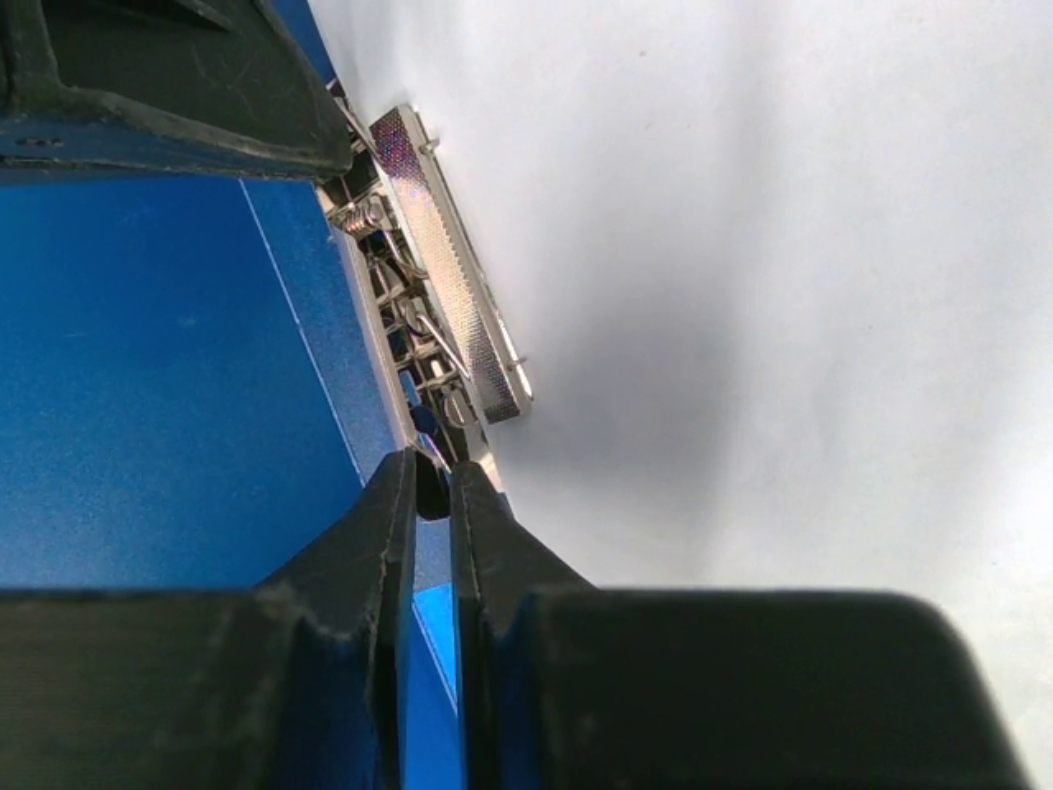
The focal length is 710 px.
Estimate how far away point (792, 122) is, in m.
0.121
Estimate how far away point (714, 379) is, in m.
0.135
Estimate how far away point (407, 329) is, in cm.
15.7
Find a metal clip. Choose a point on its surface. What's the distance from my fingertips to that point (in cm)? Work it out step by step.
Where the fingertips would meet: at (431, 474), depth ≈ 14.9 cm
Metal clip: at (448, 265), depth ≈ 14.9 cm
Forward = object depth - fingertip depth = 14.9 - 14.9 = 0.0 cm
Right of the fingertips ≈ 0.3 cm
Down from the fingertips ≈ -4.4 cm
Distance = √(forward² + right² + down²) = √(0.0² + 0.3² + (-4.4)²) = 4.4 cm
